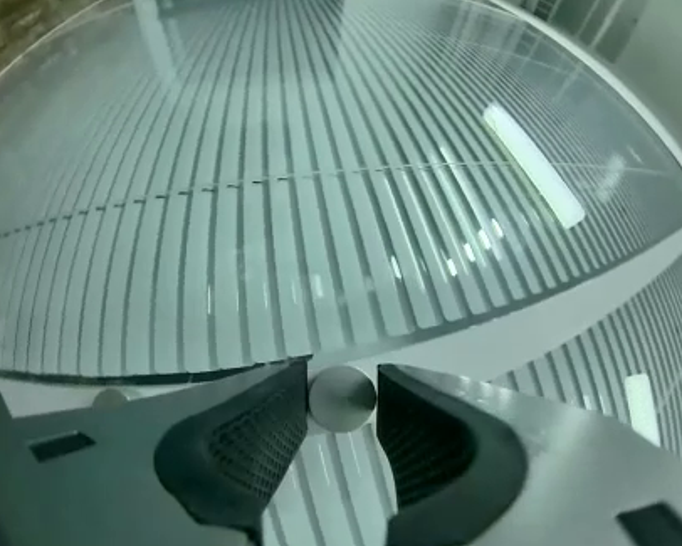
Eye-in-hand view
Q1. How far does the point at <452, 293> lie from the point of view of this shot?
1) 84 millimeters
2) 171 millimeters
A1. 2

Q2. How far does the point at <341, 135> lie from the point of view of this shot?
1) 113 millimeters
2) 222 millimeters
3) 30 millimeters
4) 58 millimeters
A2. 2

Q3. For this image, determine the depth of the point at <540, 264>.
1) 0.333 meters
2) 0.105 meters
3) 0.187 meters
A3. 3

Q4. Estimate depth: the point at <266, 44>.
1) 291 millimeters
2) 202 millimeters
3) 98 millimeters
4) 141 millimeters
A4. 1

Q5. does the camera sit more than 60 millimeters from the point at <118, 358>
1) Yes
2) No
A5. 1

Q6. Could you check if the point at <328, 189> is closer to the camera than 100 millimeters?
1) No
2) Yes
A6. 1

